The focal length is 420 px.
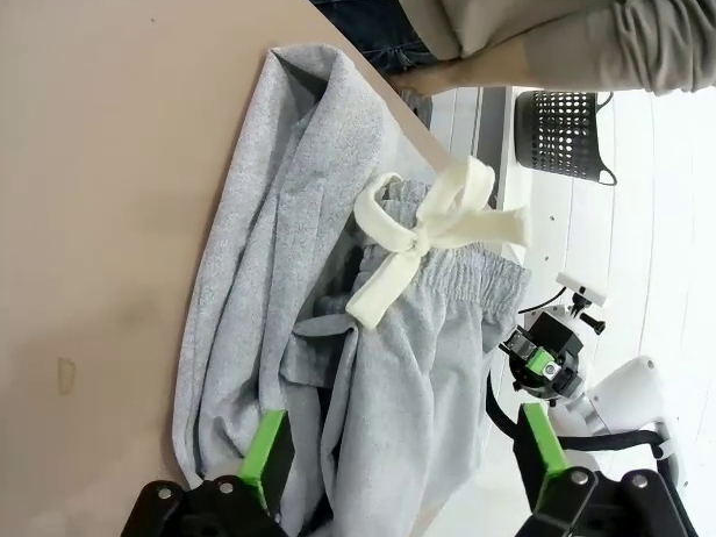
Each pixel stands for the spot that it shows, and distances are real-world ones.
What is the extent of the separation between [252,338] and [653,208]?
71.66 inches

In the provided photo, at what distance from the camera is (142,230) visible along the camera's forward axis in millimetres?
127

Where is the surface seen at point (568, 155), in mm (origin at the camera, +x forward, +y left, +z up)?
(862, -485, 262)

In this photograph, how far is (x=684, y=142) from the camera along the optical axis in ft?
4.501

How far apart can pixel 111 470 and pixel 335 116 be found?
17.6 cm

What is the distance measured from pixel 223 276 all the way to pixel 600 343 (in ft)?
5.791

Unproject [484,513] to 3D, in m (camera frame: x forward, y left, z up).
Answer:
(1.630, -0.573, -1.114)

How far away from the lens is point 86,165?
0.342 feet

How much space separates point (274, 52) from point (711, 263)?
1928 millimetres

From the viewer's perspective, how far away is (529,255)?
5.473 feet

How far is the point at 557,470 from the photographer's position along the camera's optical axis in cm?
9.3

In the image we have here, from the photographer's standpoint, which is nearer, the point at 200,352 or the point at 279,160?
the point at 200,352

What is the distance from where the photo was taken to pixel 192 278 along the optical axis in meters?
0.151

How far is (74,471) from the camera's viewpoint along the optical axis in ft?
0.348

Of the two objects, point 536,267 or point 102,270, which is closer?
point 102,270

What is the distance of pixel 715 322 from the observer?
1314 millimetres

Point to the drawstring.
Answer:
[428,233]

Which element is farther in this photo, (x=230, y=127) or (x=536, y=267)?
(x=536, y=267)
